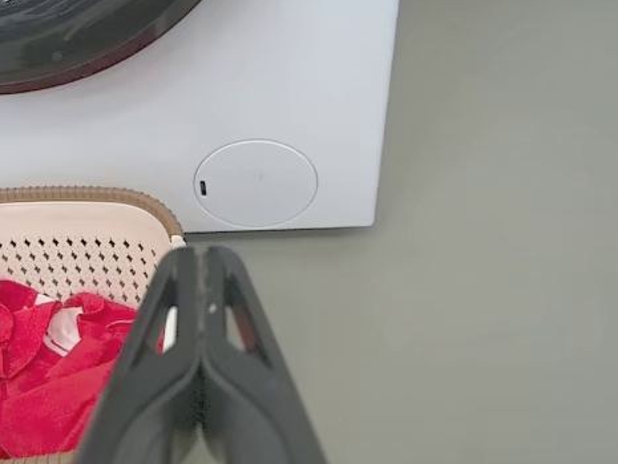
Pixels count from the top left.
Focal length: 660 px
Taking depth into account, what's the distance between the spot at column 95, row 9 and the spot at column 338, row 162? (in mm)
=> ~242 millimetres
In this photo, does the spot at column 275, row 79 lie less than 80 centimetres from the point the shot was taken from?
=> Yes
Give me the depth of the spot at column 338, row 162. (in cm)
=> About 57.0 centimetres from the camera.
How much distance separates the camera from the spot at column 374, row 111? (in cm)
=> The depth is 53.6 centimetres.
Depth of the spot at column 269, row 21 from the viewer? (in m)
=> 0.472 metres or so.
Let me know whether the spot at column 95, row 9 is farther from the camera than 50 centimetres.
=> No
